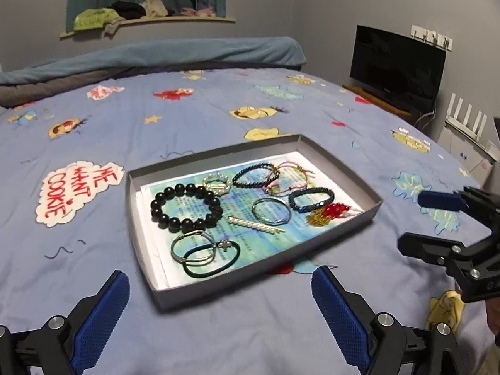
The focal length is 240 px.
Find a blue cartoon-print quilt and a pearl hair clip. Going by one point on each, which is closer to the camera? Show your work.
Blue cartoon-print quilt: at (28, 260), depth ≈ 21.4 cm
Pearl hair clip: at (254, 224), depth ≈ 27.1 cm
Compare the depths: 21.4 < 27.1
Closer to the camera: blue cartoon-print quilt
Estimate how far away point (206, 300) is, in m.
0.205
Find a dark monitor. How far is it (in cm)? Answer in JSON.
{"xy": [395, 67], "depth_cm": 100.7}
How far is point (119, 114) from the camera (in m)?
0.546
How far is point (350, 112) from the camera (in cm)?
61.8
